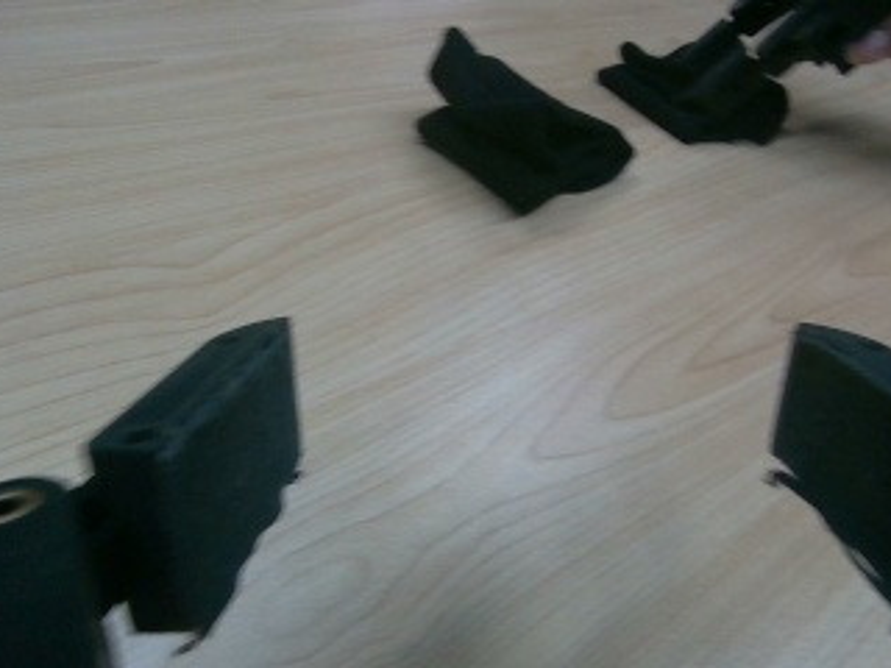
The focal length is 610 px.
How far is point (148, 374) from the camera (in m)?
0.17
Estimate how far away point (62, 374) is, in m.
0.16
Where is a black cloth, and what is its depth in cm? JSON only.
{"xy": [533, 146], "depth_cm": 22.7}
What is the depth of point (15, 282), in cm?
18.4
